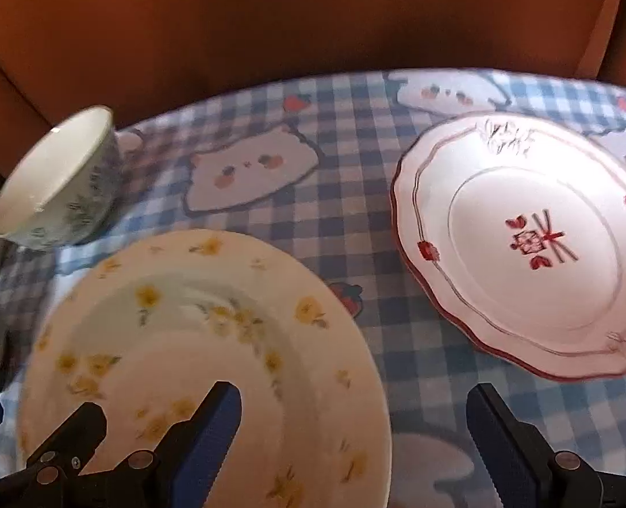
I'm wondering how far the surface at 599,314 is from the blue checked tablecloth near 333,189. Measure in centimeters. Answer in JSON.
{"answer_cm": 18}
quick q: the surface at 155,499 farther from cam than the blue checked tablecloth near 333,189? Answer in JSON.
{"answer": false}
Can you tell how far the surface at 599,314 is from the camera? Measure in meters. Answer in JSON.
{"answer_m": 0.14}
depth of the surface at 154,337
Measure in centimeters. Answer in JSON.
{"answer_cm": 17}
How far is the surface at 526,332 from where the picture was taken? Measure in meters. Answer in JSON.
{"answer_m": 0.14}
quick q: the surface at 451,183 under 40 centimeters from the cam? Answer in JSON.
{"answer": true}
